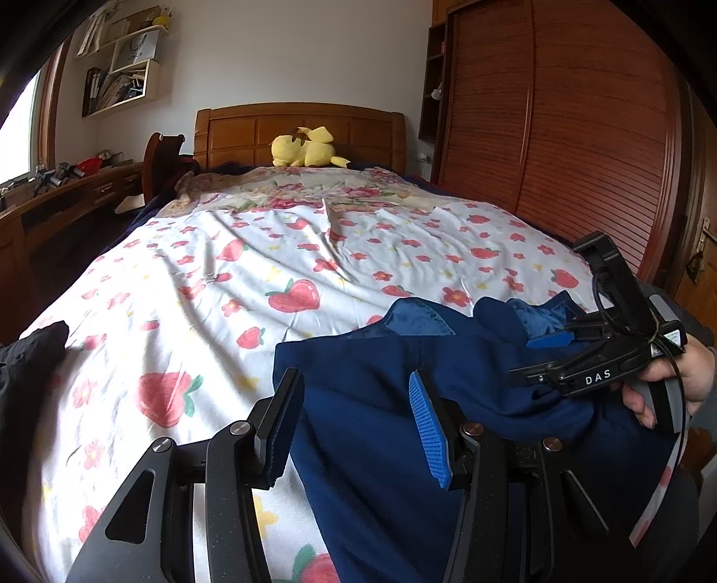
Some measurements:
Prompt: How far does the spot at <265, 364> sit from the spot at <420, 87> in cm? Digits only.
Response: 215.7

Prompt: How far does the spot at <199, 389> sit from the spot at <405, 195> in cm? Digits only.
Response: 100.5

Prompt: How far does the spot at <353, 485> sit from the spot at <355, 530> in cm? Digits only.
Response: 2.8

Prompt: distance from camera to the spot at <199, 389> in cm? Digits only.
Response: 20.2

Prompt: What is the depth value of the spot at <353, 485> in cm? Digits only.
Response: 12.9

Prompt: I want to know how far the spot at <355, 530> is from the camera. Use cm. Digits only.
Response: 10.3

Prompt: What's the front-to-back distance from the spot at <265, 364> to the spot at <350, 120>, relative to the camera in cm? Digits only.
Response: 128.6

